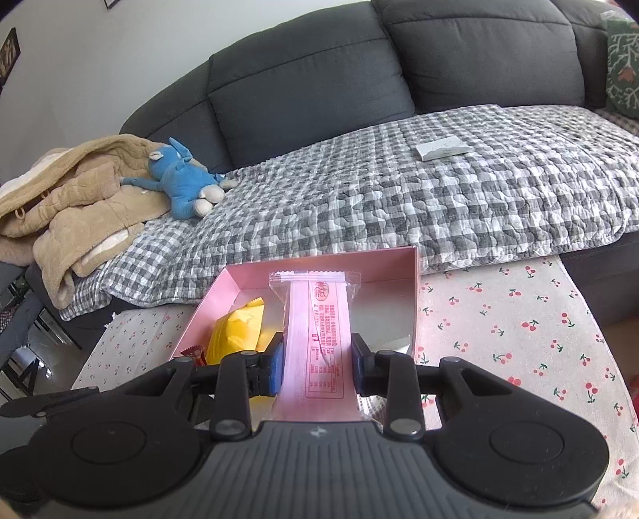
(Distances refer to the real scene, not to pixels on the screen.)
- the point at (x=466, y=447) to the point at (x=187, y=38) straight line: 1365 mm
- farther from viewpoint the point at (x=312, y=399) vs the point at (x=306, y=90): the point at (x=306, y=90)
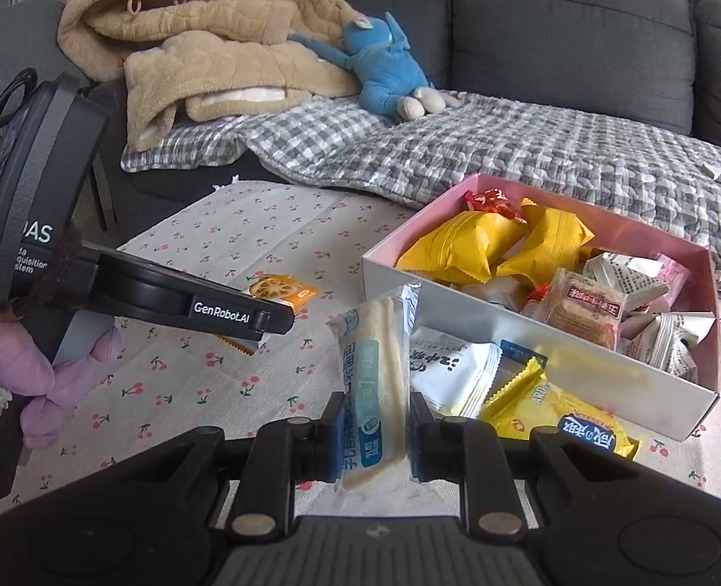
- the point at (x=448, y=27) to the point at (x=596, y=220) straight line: 746 mm
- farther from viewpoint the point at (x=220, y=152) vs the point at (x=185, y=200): the point at (x=185, y=200)
